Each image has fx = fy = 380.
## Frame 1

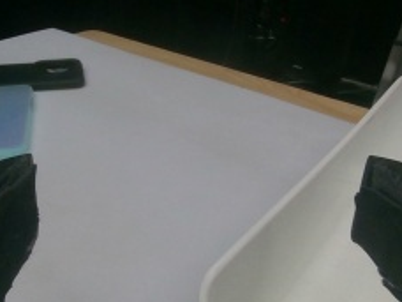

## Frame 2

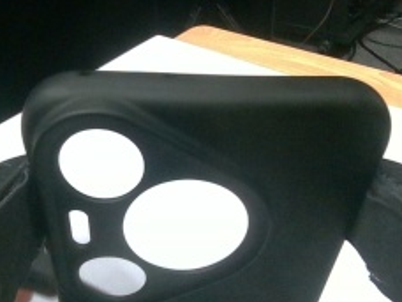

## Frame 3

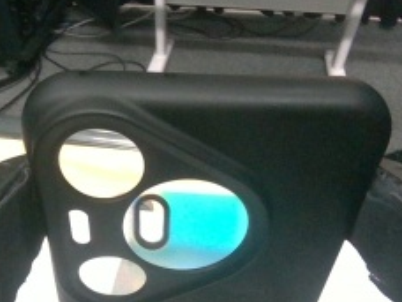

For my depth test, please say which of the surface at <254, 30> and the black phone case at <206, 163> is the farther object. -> Looking at the surface at <254, 30> and the black phone case at <206, 163>, the one further back is the surface at <254, 30>.
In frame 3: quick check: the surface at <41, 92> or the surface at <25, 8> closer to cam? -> Looking at the surface at <41, 92> and the surface at <25, 8>, what sits nearer the lens is the surface at <41, 92>.
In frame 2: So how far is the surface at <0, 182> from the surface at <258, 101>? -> The estimated distance from the surface at <258, 101> to the surface at <0, 182> is 55 millimeters.
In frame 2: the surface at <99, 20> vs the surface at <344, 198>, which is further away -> Checking the surface at <99, 20> against the surface at <344, 198>, the farther from the camera turns out to be the surface at <99, 20>.
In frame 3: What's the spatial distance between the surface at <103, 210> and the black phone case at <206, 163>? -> The actual distance between the surface at <103, 210> and the black phone case at <206, 163> is close to 26 millimeters.
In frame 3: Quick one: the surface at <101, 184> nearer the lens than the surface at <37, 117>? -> no
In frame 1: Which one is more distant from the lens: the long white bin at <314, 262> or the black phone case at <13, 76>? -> Of the long white bin at <314, 262> and the black phone case at <13, 76>, the one farther from the camera is the black phone case.
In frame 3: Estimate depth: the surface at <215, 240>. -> The distance from the camera to the surface at <215, 240> is 92 millimeters.
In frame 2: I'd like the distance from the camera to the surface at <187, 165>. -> Seen from the camera, the surface at <187, 165> lies at a depth of 80 millimeters.
